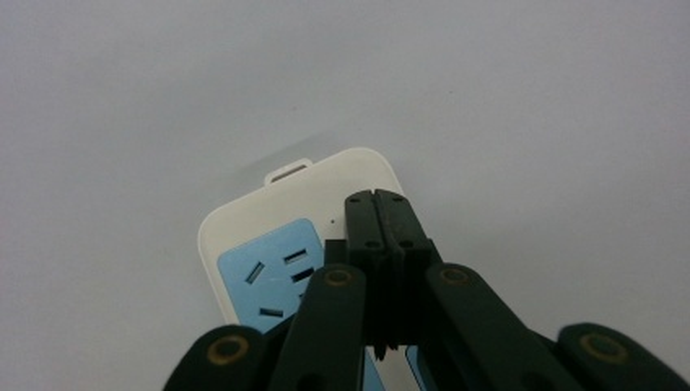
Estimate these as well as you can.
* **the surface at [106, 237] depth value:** 15.0cm
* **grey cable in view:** no
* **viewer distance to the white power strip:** 11.7cm
